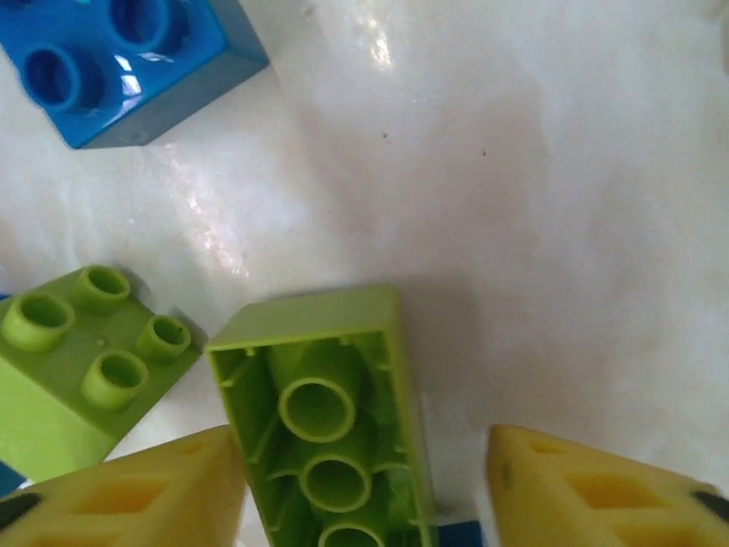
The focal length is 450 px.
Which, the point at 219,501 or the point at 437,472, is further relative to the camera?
the point at 437,472

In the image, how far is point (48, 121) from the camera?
0.089 metres

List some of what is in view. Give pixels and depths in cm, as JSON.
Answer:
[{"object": "upside-down lime brick", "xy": [325, 422], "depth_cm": 8.2}]

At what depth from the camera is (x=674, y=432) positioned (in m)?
0.095

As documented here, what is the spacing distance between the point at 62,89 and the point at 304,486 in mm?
78

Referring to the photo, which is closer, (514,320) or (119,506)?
(119,506)

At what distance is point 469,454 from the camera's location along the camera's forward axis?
10.2cm

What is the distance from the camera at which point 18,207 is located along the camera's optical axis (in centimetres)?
9.6

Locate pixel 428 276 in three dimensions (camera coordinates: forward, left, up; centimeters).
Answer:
(9.0, -1.3, 0.0)

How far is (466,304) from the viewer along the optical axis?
9.1cm

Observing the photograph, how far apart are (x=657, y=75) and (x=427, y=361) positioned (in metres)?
0.067

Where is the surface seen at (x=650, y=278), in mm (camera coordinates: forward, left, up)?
(85, -55, 0)

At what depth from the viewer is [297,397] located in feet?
0.274

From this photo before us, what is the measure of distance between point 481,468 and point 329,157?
0.077 metres

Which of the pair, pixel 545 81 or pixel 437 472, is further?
pixel 437 472

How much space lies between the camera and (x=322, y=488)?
0.088 meters

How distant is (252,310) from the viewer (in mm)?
89

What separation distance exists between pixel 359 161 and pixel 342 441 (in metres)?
0.053
